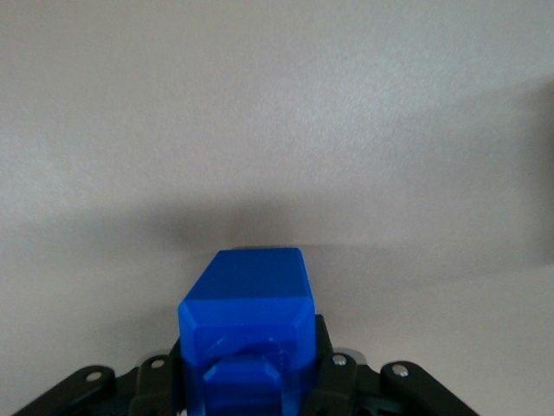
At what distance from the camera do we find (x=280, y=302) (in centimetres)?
11.4

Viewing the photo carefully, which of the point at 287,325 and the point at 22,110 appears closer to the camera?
the point at 287,325

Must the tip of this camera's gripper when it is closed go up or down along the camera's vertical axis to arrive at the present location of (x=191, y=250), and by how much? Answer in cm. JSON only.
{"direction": "up", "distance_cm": 3.1}

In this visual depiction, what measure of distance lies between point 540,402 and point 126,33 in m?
0.305

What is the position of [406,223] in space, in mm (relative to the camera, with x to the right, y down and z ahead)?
(68, 8, 180)

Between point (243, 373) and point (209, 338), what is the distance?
0.016 m

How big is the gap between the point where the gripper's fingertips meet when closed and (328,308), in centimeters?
4.7

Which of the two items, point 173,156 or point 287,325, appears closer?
point 287,325

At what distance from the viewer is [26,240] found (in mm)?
181

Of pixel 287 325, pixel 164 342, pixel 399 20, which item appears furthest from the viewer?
pixel 164 342

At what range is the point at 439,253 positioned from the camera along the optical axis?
18.1 cm

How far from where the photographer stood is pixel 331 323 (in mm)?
186

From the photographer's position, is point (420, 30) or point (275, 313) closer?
point (275, 313)

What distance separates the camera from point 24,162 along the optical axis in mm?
176

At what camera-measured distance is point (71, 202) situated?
179 mm

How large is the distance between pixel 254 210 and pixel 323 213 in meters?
0.037

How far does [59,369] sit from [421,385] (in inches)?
7.79

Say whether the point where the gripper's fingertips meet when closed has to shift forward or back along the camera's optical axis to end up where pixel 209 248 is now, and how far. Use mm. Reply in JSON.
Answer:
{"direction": "forward", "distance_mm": 27}

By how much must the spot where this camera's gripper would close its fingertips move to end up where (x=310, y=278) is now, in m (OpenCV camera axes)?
(0.026, -0.015, 0.028)

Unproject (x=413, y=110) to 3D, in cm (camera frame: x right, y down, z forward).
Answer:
(6.9, -5.1, 17.3)

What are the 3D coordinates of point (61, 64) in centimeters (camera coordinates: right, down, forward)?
(-11.3, -7.4, 17.0)

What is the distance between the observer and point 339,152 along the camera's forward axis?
17.5cm

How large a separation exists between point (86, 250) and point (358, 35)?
184 mm

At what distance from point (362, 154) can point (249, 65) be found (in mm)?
74

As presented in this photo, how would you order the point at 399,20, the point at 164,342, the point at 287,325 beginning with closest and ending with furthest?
the point at 287,325, the point at 399,20, the point at 164,342

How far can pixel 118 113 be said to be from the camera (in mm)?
173

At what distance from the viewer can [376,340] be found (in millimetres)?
187
